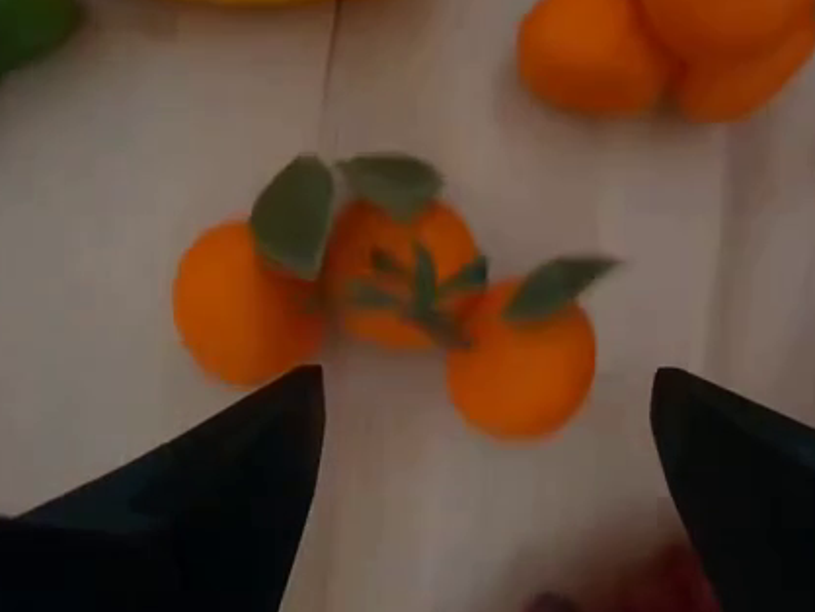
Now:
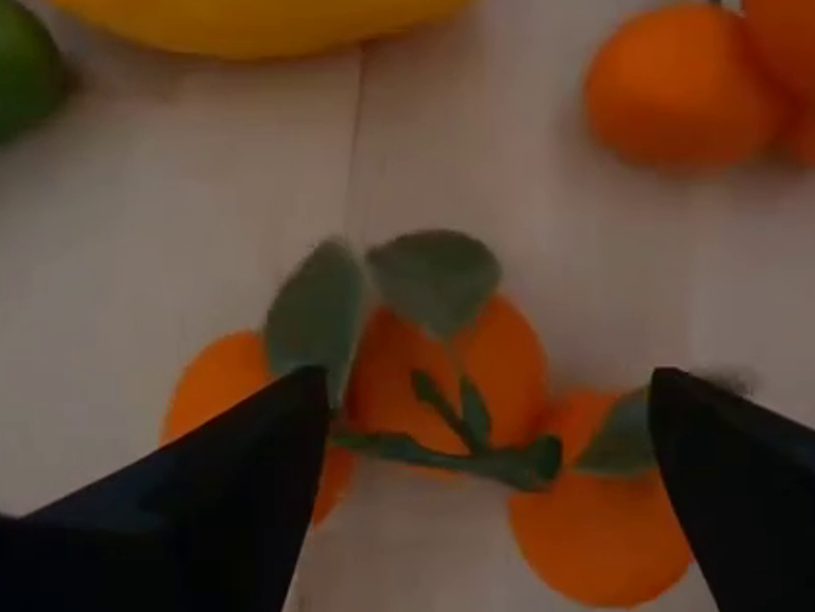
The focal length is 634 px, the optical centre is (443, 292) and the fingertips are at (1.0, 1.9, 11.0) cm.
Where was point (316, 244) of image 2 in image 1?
[293, 157]
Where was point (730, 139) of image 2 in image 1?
[630, 92]
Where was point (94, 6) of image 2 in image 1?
out of view
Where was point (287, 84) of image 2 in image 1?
[271, 28]
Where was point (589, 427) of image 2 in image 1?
[512, 290]
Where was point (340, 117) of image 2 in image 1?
[315, 59]
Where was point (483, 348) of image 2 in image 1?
[429, 232]
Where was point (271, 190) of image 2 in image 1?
[256, 115]
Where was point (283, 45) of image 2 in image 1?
out of view
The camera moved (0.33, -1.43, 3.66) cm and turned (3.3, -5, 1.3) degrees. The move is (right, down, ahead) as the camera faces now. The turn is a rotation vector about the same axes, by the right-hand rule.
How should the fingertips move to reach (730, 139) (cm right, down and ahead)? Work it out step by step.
In image 1: (630, 92)
Lens distortion: small
Without the rotation = (630, 92) rotated by (-3.3, 5, -1.3) degrees = (684, 121)
Shift in x = 684 - 730 = -46 px
Pixels from centre = 684 - 443 = 241 px
Depth = (focal length * move right - pixels from centre * move ahead) / shift = (634 * 0.33 - 241 * 3.66) / (-46) = (209.22 - 882.06) / (-46) = -672.84 / (-46) = 14.6 cm
Right of the camera = (x - centre x) * depth / focal length = (730 - 443) * 14.6 / 634 = 6.6 cm
Down from the camera = (y - centre y) * depth / focal length = (139 - 292) * 14.6 / 634 = -3.5 cm
From the fingertips = (right, down, depth) - fingertips = (6.6, -3.5, 14.6) - (1.0, 1.9, 11.0) = (5.6, -5.4, 3.6) cm
Between the fingers? no
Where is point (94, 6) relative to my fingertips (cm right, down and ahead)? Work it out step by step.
In image 1: out of view, so can't triangulate
Depth: about 13.9 cm
Right of the camera = (x - centre x) * depth / focal length = (94 - 443) * 13.9 / 634 = -7.7 cm
Down from the camera = (y - centre y) * depth / focal length = (6 - 292) * 13.9 / 634 = -6.3 cm
From the fingertips = (right, down, depth) - fingertips = (-7.7, -6.3, 13.9) - (1.0, 1.9, 11.0) = (-8.7, -8.2, 2.9) cm
Between the fingers? no
